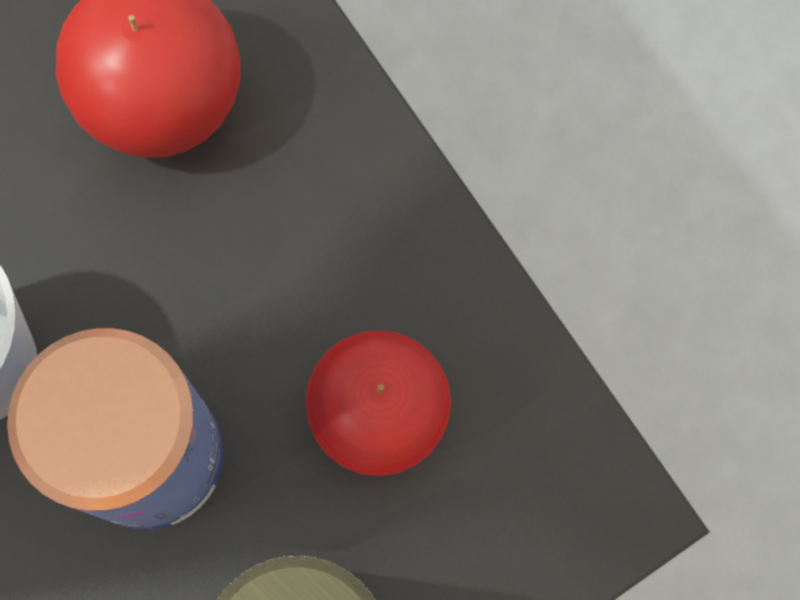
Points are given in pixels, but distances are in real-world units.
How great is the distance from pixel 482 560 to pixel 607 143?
86.9 centimetres

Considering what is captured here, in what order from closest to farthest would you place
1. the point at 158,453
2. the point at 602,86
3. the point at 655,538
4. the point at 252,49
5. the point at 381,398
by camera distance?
the point at 158,453
the point at 381,398
the point at 655,538
the point at 252,49
the point at 602,86

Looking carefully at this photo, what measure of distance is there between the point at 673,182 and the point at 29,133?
890mm

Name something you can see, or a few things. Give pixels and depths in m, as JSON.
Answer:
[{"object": "can", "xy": [115, 430], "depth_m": 0.432}]

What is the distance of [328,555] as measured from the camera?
54.4cm

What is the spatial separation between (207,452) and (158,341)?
0.092 meters

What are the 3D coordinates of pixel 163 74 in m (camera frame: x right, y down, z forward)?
(-0.101, -0.097, 0.521)

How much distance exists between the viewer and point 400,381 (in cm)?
50.7

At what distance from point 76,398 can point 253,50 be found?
0.771 feet

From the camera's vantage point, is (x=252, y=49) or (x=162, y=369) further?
(x=252, y=49)

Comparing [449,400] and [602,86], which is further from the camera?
[602,86]

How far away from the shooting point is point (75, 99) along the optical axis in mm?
533

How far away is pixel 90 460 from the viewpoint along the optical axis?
0.429 m

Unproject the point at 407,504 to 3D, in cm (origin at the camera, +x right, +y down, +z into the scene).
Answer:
(0.3, 9.3, 55.1)

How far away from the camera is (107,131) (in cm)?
53.6

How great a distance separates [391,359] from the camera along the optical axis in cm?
51.1

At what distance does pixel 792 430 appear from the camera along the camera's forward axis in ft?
4.179

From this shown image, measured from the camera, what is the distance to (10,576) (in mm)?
536
